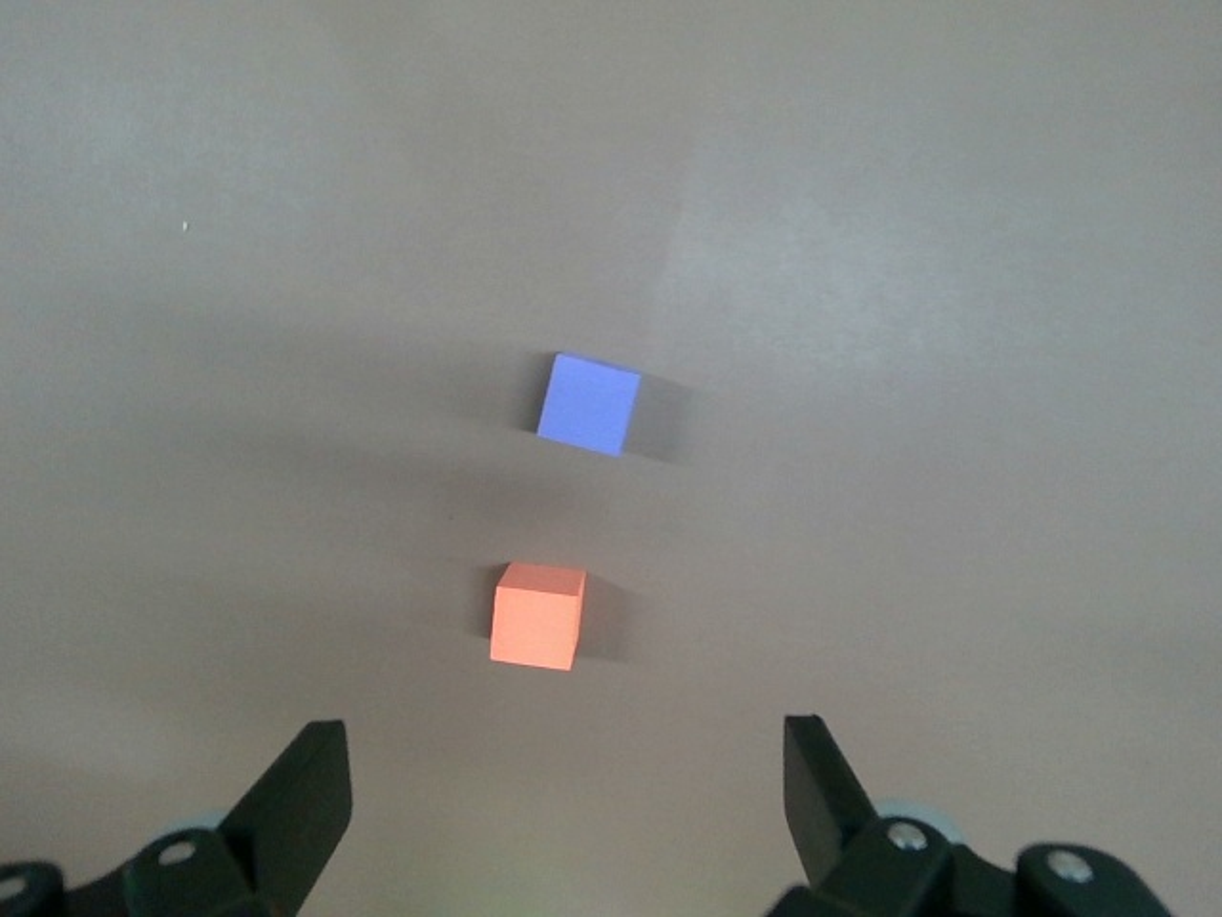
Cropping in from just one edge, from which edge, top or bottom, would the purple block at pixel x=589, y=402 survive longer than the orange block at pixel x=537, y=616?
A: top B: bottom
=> B
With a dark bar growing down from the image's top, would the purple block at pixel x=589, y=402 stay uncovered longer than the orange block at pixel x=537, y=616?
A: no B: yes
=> A
